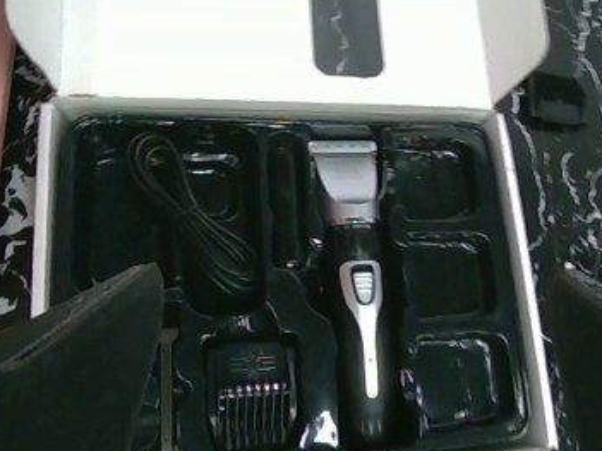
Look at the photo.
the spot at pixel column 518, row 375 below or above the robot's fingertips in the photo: below
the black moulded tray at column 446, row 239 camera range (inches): 16.2
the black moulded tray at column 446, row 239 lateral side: right
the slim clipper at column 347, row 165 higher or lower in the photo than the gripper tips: higher
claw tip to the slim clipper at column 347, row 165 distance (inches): 10.4
